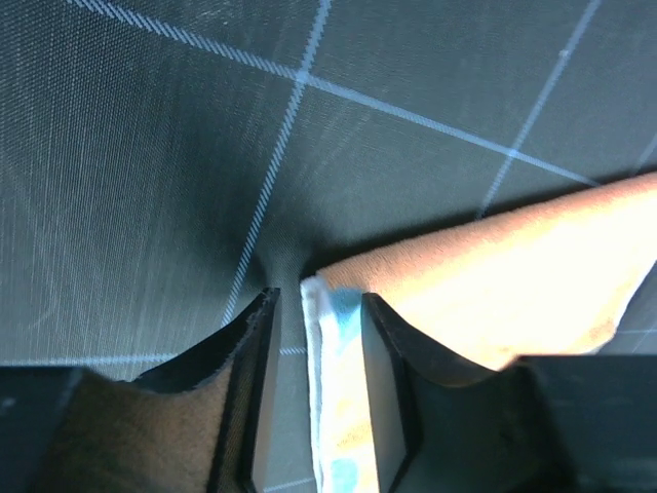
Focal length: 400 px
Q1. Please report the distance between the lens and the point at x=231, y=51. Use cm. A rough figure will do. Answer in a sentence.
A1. The distance from the camera to the point at x=231, y=51 is 11 cm.

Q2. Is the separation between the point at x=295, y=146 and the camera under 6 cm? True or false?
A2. false

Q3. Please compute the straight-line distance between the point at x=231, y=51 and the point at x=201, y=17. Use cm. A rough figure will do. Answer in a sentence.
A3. As the crow flies, the point at x=231, y=51 to the point at x=201, y=17 is 1 cm.

